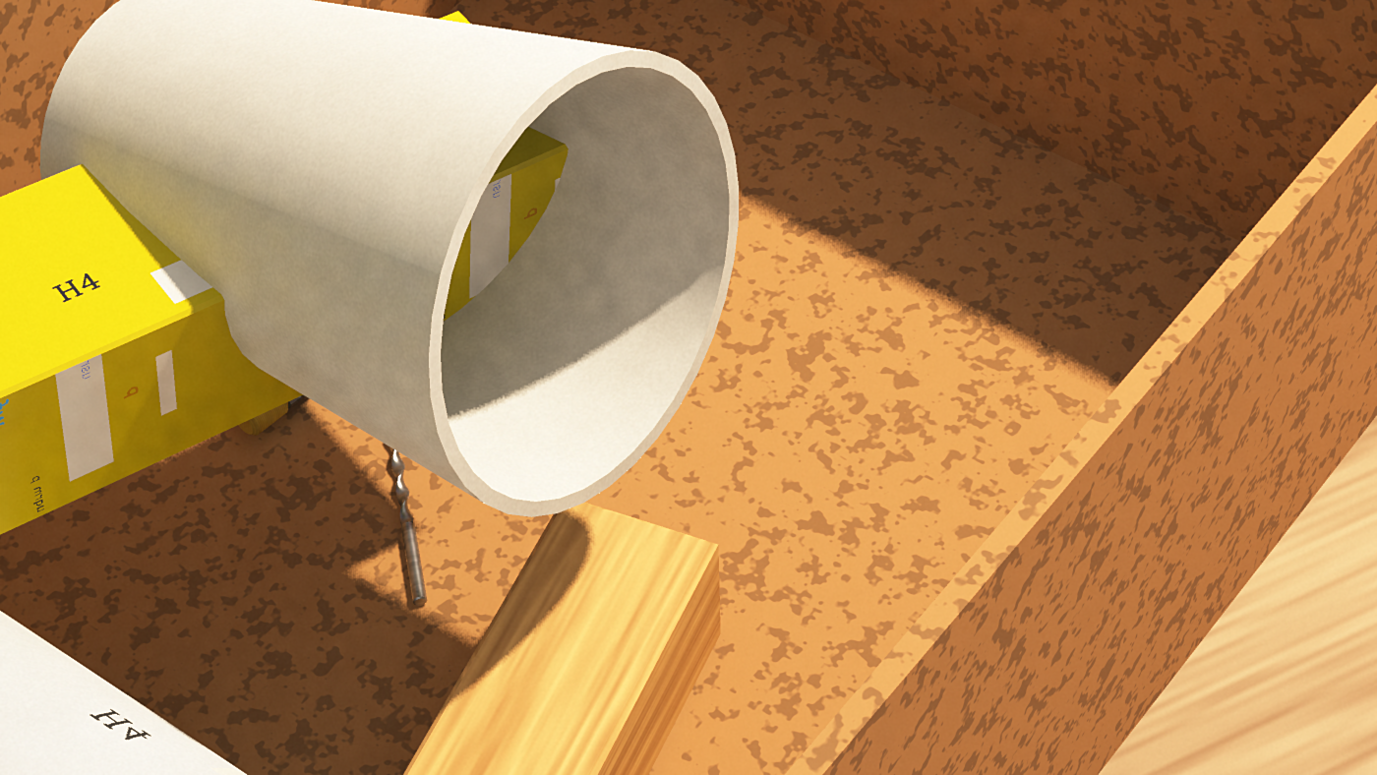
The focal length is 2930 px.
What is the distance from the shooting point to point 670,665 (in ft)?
1.916

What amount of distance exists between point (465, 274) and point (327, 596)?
87 mm

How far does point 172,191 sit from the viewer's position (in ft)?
1.779

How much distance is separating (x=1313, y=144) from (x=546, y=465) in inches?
8.12

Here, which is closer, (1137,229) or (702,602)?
(702,602)

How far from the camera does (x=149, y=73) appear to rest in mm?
553

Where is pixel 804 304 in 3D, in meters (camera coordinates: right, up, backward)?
(0.027, 0.019, -0.679)

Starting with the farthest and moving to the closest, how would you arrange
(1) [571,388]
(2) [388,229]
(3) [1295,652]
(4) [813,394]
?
(4) [813,394]
(3) [1295,652]
(1) [571,388]
(2) [388,229]

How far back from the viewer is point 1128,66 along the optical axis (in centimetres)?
67.5

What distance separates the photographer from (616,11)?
0.748m

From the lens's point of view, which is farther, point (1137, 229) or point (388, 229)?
point (1137, 229)

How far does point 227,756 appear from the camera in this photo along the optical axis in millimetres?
599

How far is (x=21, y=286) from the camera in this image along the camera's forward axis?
0.538 meters

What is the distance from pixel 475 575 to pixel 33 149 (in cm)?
13.4

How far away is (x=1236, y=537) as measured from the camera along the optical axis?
60.1 centimetres

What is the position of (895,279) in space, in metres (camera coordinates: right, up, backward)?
(0.048, 0.025, -0.683)

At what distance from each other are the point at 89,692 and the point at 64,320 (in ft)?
0.222

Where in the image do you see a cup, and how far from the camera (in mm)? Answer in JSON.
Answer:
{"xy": [378, 200], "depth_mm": 507}
